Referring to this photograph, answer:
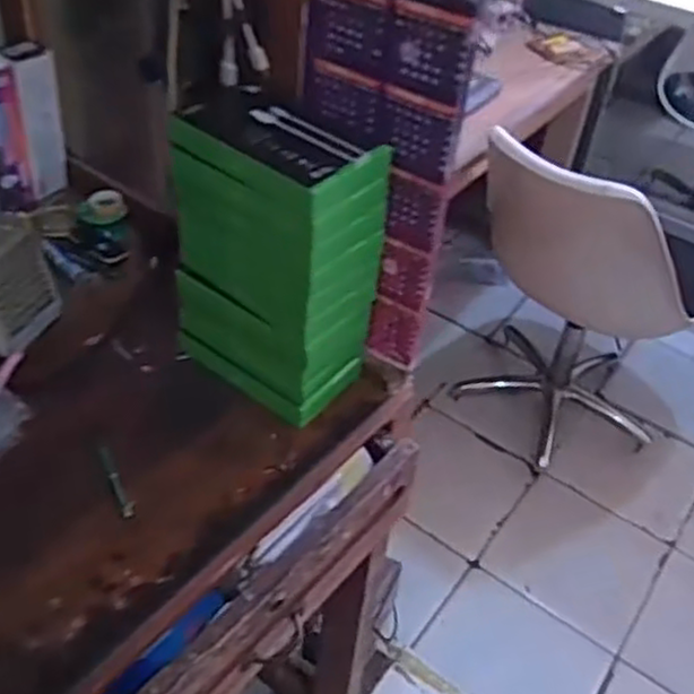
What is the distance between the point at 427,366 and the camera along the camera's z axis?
1.870 m

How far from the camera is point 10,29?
862mm

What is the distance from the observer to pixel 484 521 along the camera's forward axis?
5.344 ft

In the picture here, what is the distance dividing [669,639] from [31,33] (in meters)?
1.406

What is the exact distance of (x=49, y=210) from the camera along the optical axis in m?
0.900

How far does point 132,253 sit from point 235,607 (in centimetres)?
40.9

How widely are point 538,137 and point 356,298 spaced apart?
4.568 feet

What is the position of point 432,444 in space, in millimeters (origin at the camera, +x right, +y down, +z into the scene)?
(174, 199, 1691)

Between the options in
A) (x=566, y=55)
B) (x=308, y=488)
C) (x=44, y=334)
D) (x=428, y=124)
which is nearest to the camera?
(x=428, y=124)

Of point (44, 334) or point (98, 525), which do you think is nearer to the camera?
point (98, 525)

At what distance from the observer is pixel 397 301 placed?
2.379 ft

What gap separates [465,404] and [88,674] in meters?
1.361

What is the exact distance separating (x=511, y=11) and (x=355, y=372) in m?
1.297

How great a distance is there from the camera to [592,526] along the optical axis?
5.420 ft

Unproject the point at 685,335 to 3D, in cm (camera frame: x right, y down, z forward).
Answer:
(80.8, -3.0, 196.6)

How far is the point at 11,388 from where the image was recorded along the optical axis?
72.2 centimetres

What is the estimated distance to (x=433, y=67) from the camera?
577 mm

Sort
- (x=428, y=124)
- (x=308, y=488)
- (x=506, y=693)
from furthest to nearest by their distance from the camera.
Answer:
(x=506, y=693), (x=308, y=488), (x=428, y=124)

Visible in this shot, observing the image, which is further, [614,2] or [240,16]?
[614,2]

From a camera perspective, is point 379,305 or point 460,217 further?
point 460,217

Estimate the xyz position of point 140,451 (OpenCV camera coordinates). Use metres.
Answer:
(-0.175, 0.088, 0.692)

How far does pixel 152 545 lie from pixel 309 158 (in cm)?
31.8

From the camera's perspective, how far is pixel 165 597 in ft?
1.988
